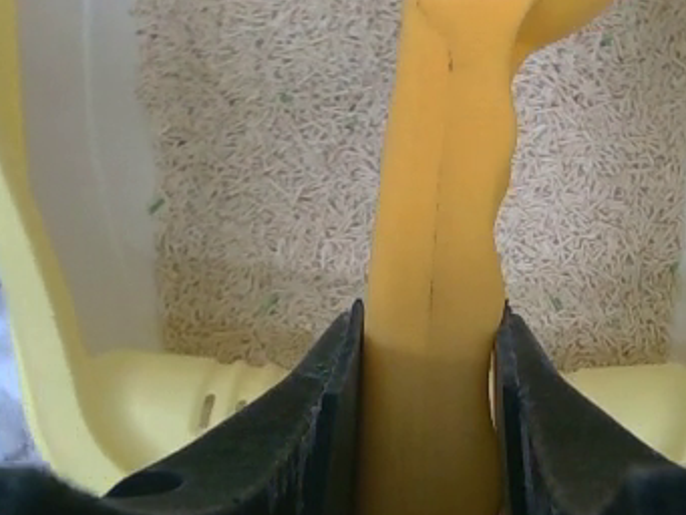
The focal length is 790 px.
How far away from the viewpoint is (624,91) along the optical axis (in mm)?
315

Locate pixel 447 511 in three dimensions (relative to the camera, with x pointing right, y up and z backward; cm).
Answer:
(1.5, -3.7, -11.5)

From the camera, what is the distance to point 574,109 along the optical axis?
1.049 ft

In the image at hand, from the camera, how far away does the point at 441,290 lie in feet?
0.405

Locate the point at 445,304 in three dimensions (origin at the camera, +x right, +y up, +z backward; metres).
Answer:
(0.016, -0.007, -0.123)

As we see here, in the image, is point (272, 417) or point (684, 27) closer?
point (272, 417)

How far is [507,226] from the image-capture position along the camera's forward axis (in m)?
0.336

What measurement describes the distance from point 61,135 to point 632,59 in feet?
0.752

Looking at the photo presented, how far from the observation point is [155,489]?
0.246ft

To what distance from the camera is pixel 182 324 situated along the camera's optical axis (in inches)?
14.76

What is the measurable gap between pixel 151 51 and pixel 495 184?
0.848 feet

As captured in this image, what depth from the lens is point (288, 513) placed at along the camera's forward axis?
0.255 ft

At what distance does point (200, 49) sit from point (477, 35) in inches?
9.14

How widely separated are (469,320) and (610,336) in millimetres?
235

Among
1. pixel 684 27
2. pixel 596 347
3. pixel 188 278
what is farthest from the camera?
pixel 188 278

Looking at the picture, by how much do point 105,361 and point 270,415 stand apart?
21.4 cm

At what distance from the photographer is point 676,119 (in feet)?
1.030

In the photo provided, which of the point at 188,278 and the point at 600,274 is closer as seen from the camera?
the point at 600,274

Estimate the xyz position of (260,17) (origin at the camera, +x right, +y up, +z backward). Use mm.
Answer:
(-33, 99, -330)

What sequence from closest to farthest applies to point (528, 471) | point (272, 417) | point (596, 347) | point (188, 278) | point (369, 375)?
point (528, 471), point (272, 417), point (369, 375), point (596, 347), point (188, 278)

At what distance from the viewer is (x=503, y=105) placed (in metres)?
0.131

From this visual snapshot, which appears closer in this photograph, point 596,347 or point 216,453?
point 216,453

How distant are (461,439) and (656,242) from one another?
240 millimetres
